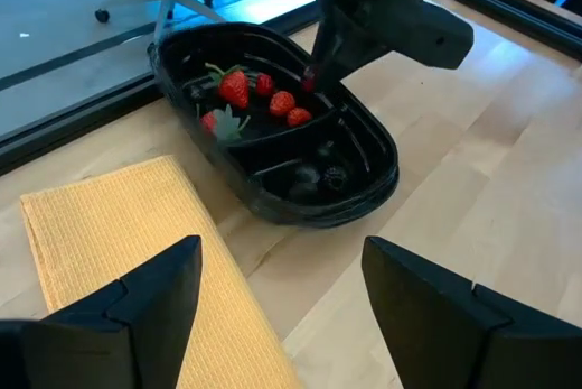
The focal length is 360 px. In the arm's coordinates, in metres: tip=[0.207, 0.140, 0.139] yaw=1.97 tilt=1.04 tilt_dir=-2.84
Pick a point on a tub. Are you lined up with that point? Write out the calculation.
Tub: at (335, 204)
Spot straight below the gripper: (230, 360)
Offset right in the image ≈ 0.066 m
Offset up in the image ≈ 0.097 m
Image right, in the arm's axes = (cos(yaw), sin(yaw)) = (cos(1.97), sin(1.97)) = (-0.389, 0.921)
Image up, in the arm's axes = (-sin(yaw), cos(yaw)) = (-0.921, -0.389)
Move = offset right × image right + offset up × image up = 0.066 × (-0.389, 0.921) + 0.097 × (-0.921, -0.389) = (-0.115, 0.023) m
Target = tip + move = (0.207, 0.140) + (-0.115, 0.023) = (0.092, 0.163) m
Length of the move = √((-0.115)² + 0.023²) = 0.117 m
Lined up (within 0.02 m)? 0.117 ≥ 0.02, so no
